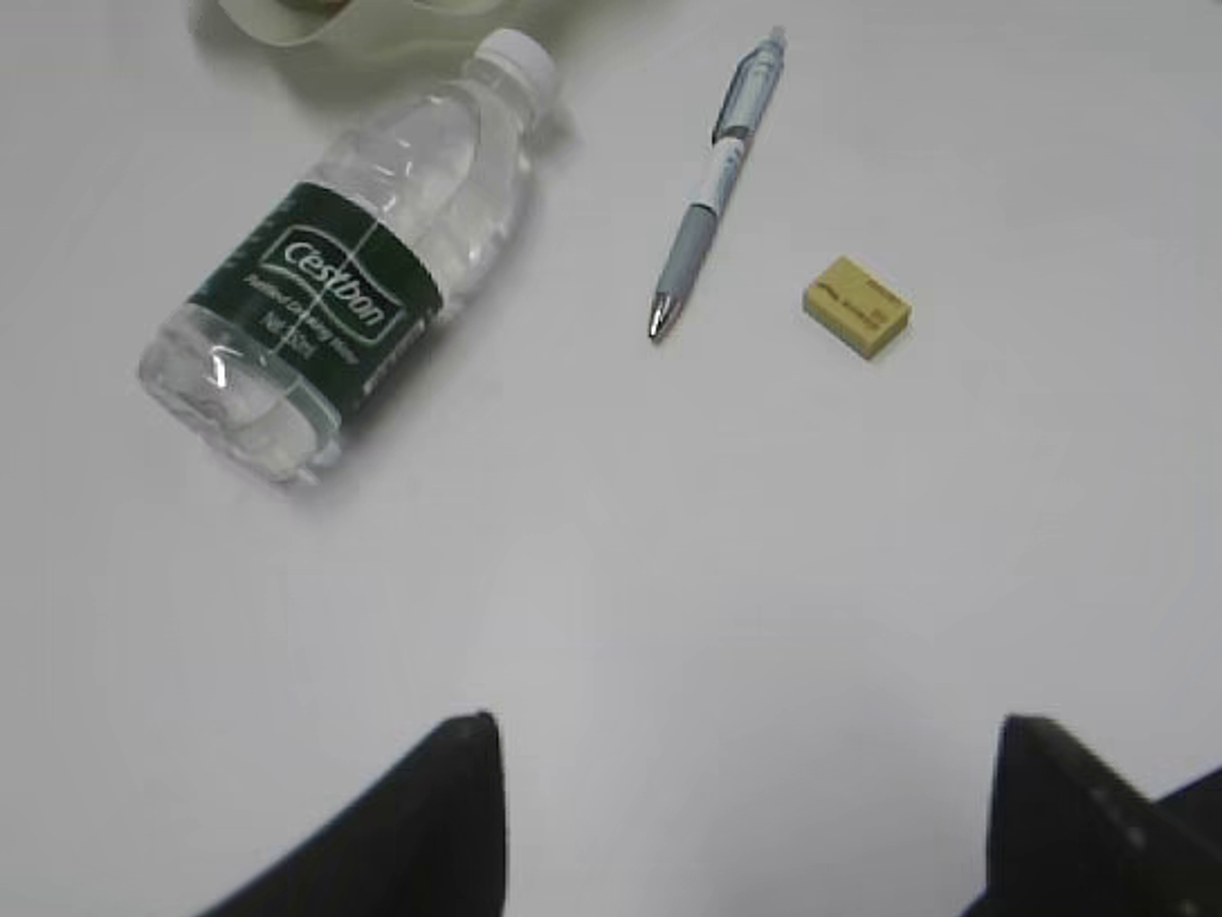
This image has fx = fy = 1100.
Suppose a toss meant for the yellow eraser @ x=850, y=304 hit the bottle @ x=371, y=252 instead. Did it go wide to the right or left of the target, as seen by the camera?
left
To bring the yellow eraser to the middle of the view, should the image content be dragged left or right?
left
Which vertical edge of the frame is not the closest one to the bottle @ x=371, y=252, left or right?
right
